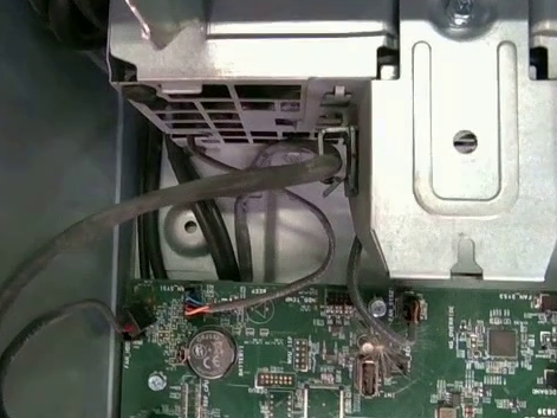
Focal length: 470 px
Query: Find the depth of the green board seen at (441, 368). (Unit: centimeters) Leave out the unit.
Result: 19.9
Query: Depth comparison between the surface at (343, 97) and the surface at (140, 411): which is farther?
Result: surface at (140, 411)
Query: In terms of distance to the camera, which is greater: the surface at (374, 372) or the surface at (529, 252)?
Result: surface at (374, 372)
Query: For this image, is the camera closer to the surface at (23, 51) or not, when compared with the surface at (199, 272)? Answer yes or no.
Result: yes
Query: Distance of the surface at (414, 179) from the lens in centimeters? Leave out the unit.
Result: 12.4
